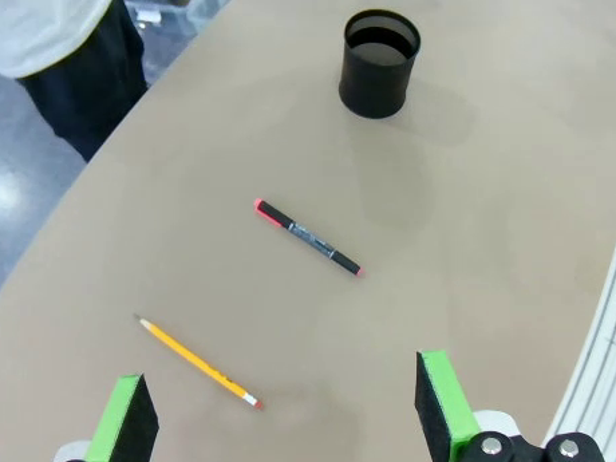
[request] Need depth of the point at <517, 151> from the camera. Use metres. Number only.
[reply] 0.550
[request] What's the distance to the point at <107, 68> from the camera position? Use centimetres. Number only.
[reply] 81.2
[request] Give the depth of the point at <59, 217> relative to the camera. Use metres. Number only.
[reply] 0.524
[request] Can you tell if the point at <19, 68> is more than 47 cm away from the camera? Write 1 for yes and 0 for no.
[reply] 1
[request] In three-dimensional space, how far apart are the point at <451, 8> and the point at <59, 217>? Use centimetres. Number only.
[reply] 59.7
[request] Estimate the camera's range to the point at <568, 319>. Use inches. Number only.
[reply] 18.9
